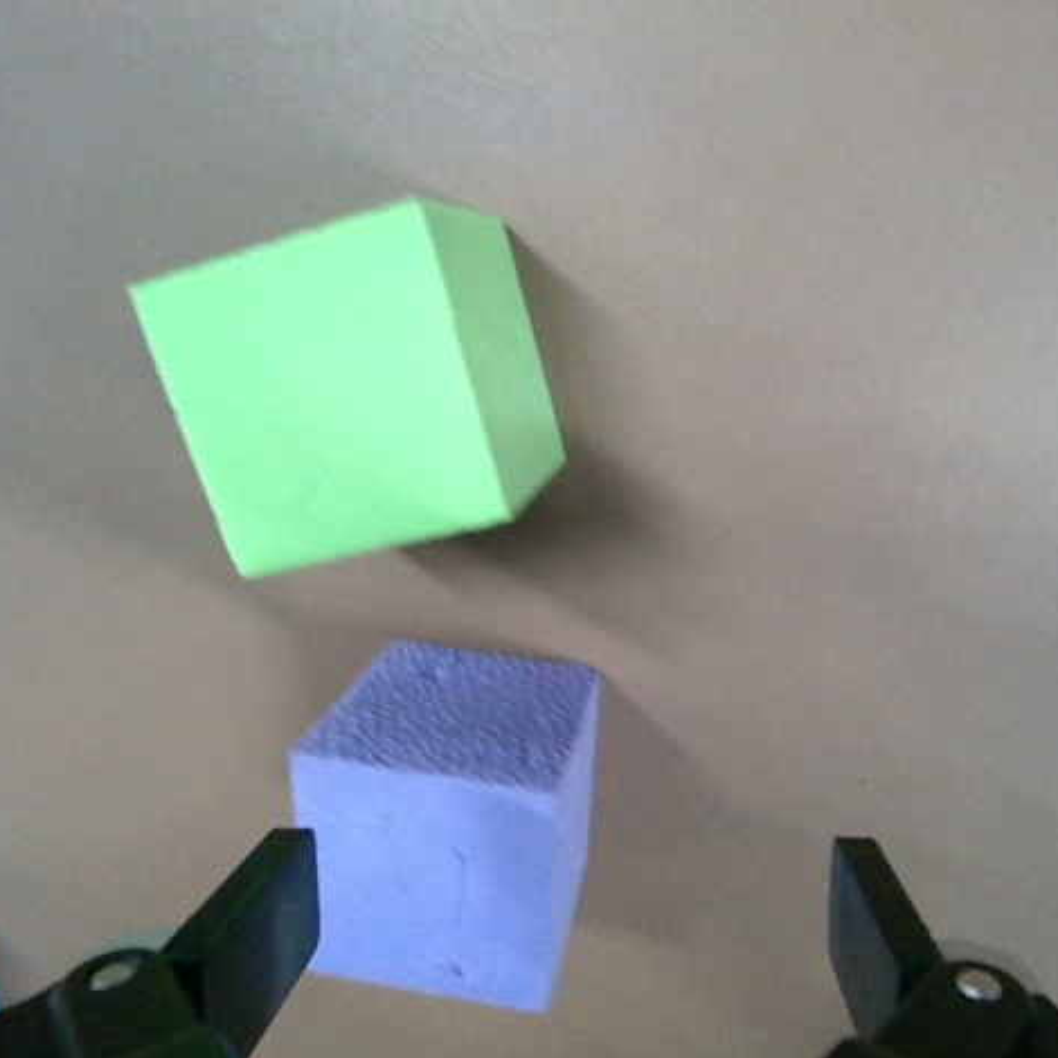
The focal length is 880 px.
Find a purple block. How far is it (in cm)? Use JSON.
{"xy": [444, 822], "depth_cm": 19.0}
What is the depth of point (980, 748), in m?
0.235
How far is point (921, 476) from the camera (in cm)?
21.6
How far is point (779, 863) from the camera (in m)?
0.253
